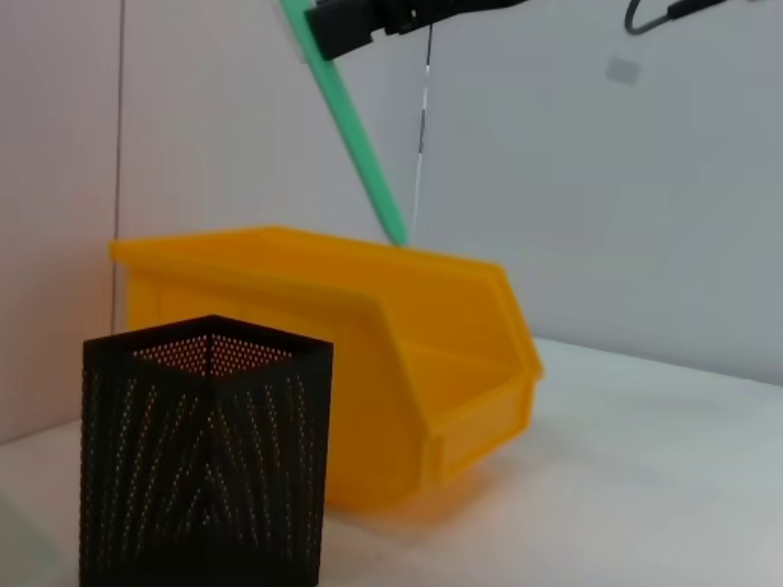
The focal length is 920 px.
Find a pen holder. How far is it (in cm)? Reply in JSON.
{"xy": [205, 410], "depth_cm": 33.2}
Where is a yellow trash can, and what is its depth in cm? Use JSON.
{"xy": [437, 364], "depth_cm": 56.9}
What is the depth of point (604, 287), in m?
0.863
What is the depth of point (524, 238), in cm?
89.1
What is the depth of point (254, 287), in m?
0.475
